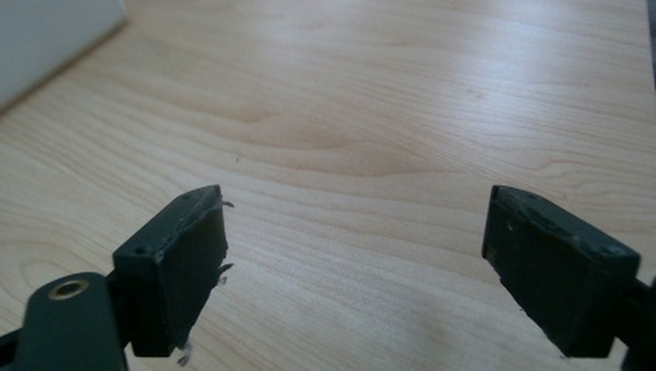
Query: What distance is pixel (393, 331) from the camera at in centimeters? A rough figure will do.
Result: 13
Query: how far away is pixel (502, 141) from the camera in this shot
(Unit: centimeters) A rough figure will do.
Result: 18
Query: Pixel (480, 33) vs pixel (279, 279): is the first one farther from the camera? Yes or no?
Result: yes
Query: Of pixel (369, 175) and pixel (215, 30), which is a longer way from the camera?
Result: pixel (215, 30)
Query: Roughly how far is pixel (279, 279) from pixel (480, 33) in the actual scene in centimeters? A rough figure will do.
Result: 22
Query: distance from pixel (369, 175) to pixel (502, 141) in centimeters? A rough figure will do.
Result: 8
Query: Measure the straight-line distance from pixel (393, 331) to pixel (215, 30). (Unit: centimeters) A rough figure will do.
Result: 24
